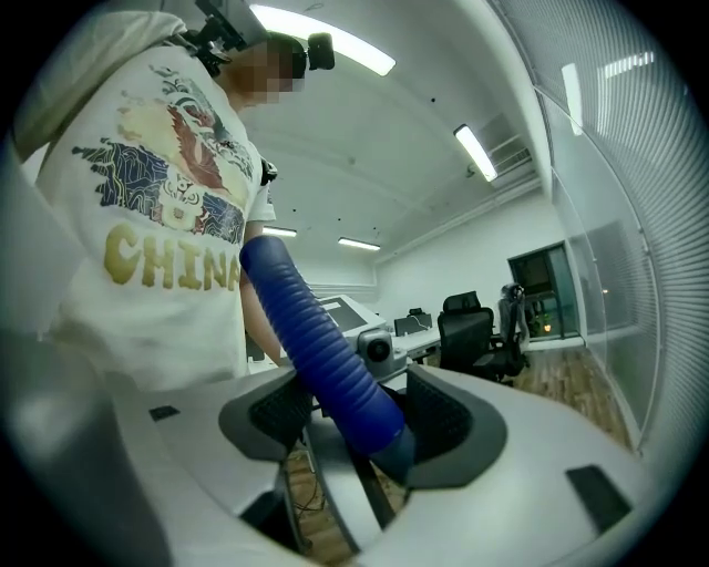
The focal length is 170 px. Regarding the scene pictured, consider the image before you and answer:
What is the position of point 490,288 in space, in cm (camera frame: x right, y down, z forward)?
(296.6, 17.7, 316.8)

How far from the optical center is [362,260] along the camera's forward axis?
19.779 feet

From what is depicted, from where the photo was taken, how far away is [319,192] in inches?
128.17

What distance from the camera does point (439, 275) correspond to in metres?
4.246

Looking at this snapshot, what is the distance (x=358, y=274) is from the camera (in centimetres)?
586.1

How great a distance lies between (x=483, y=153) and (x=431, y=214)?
2.625 meters

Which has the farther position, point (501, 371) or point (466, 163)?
point (466, 163)

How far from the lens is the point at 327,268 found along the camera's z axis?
17.279ft

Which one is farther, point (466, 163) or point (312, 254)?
point (312, 254)

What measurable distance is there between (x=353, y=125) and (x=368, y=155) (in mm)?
625

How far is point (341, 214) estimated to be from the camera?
4.027 m

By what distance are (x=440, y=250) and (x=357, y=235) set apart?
8.128 ft

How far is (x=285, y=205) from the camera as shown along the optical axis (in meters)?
3.467

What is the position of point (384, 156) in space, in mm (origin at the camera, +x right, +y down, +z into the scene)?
(486, -2258, 2598)

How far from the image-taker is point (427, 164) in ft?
9.062

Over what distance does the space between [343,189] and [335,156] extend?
818 millimetres

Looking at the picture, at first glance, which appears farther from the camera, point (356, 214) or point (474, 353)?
point (356, 214)
